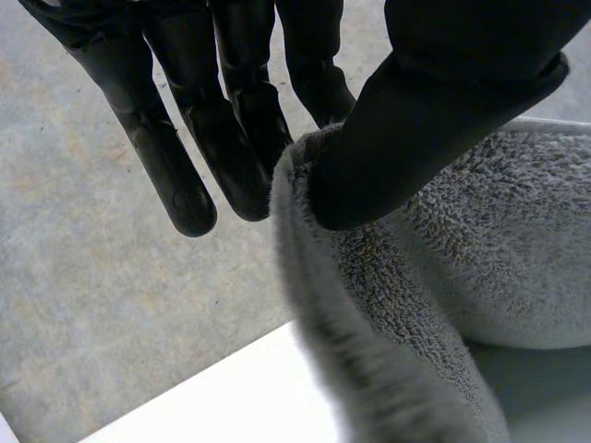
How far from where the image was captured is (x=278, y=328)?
697 millimetres

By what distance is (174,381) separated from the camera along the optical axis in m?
0.641

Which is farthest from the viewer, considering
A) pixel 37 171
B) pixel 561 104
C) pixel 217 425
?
pixel 561 104

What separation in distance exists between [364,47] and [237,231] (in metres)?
0.464

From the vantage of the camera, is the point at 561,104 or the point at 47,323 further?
the point at 561,104

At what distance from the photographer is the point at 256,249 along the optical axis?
2.252 feet

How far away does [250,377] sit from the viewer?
1.870ft

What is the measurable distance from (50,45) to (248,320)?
0.565 meters

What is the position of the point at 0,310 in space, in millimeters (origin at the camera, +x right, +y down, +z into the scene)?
(-461, 134, 560)

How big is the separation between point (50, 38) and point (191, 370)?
600 millimetres

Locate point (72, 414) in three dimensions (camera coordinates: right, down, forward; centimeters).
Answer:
(-37.0, 31.5, 59.3)

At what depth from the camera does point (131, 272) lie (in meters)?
0.617

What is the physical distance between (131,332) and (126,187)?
249mm

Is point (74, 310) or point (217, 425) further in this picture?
point (74, 310)

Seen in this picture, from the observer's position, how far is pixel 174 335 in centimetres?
64.2

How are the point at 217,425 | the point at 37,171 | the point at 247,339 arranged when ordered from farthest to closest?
the point at 247,339
the point at 37,171
the point at 217,425

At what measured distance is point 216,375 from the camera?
61.9 cm

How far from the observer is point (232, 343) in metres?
0.674

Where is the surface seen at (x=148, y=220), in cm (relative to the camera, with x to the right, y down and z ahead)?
(-25.5, -0.8, 62.3)

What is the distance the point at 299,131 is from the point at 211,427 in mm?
525

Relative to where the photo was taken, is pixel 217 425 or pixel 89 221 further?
pixel 89 221

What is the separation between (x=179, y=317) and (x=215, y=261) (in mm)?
116

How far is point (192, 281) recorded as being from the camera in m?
0.650
